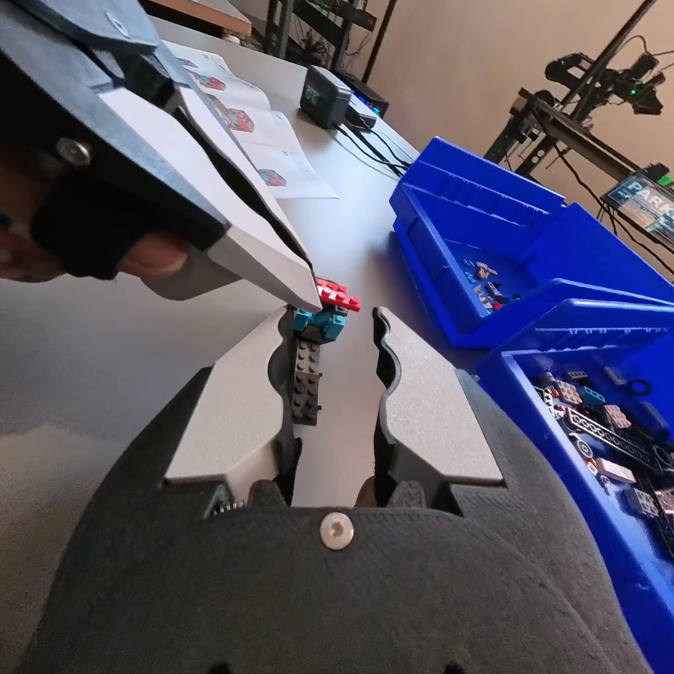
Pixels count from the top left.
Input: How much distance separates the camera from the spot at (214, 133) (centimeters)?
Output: 11.5
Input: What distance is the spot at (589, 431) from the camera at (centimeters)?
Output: 24.6
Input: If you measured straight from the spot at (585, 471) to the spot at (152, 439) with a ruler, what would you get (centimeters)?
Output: 22.3
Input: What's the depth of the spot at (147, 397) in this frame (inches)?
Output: 5.9
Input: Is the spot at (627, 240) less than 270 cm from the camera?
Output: Yep.
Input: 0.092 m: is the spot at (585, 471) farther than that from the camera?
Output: Yep.
